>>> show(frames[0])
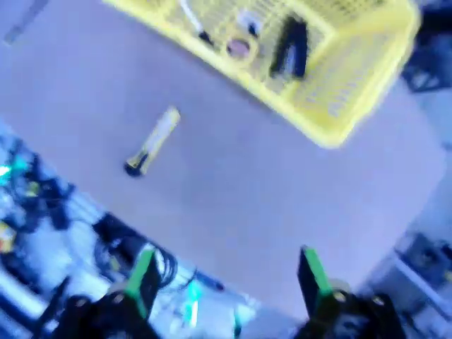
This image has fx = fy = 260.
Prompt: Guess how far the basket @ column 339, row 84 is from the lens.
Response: Looks like 31.3cm.

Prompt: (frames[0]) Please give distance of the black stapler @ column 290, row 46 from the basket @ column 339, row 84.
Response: 12.8cm

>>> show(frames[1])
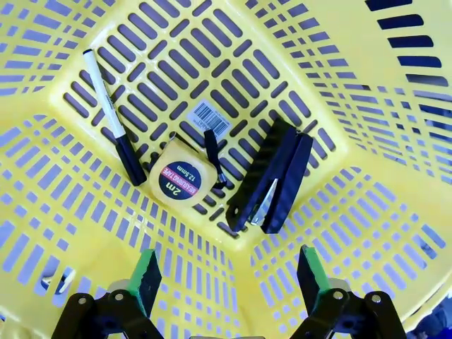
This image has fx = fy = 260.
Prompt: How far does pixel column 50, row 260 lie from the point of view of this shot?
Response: About 12.2cm.

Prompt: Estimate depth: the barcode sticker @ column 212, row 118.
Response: 24.0cm.

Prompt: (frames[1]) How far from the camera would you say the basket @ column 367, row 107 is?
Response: Around 18.0cm.

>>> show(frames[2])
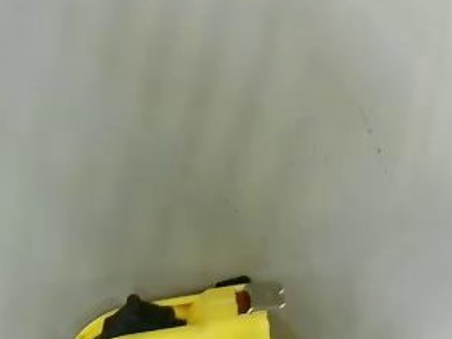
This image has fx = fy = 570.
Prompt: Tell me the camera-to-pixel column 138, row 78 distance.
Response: Pixel column 138, row 78 sits about 12.7cm away.

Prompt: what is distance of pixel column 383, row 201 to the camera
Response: The camera is 14.0cm from pixel column 383, row 201.

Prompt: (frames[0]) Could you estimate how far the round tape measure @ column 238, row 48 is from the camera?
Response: Close to 40.0cm.

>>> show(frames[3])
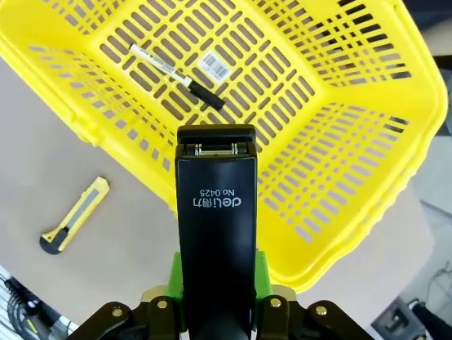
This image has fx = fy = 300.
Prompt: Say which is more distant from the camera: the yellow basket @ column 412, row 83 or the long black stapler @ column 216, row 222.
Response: Looks like the yellow basket.

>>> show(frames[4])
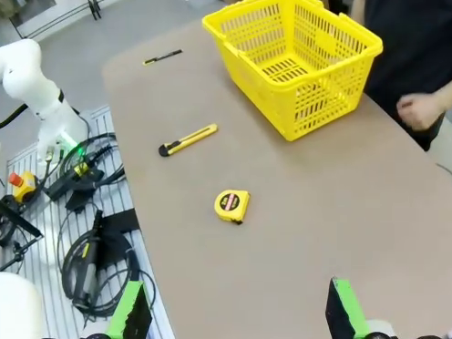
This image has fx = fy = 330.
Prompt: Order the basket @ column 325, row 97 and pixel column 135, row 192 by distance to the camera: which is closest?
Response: The closer one is the basket @ column 325, row 97.

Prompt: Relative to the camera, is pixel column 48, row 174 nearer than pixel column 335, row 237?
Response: no

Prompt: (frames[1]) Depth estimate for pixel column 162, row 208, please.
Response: Approximately 25.5cm.

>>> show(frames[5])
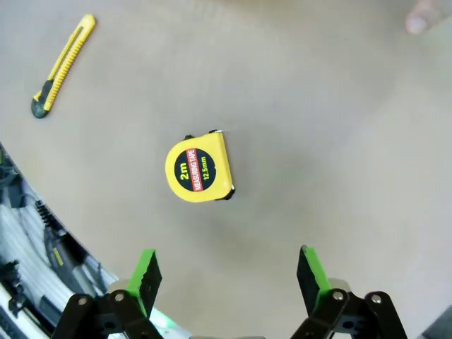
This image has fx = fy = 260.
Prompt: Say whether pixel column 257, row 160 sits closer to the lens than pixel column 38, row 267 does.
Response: yes

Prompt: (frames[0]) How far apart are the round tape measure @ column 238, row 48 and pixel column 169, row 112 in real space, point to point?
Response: I'd say 16.2cm.

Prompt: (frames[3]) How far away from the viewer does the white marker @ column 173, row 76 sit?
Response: 34.6cm, roughly.

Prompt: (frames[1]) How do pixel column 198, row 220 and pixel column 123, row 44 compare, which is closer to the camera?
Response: Pixel column 123, row 44 sits closer.

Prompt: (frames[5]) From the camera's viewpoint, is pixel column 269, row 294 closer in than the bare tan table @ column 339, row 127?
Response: no

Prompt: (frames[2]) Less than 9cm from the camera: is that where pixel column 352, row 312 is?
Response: no

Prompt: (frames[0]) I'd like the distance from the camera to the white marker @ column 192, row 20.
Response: It's about 38.1cm away.

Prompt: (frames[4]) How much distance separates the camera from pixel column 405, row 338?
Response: 41.7cm or so.

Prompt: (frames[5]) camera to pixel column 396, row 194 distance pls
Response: The depth is 22.4cm.

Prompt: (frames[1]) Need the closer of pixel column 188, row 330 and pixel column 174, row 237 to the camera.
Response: pixel column 188, row 330

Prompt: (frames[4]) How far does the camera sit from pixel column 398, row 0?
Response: Around 63.9cm.

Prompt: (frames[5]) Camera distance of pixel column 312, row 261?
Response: 12.1cm from the camera.

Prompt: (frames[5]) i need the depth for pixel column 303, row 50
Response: Its depth is about 21.5cm.

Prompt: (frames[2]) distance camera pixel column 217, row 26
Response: The camera is 12.6cm from pixel column 217, row 26.

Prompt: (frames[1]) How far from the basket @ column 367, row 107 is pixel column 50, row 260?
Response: 24.9cm

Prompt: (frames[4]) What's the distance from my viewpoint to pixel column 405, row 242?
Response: 51.1cm.

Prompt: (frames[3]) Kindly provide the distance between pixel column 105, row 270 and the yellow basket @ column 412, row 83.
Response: I'd say 46.1cm.

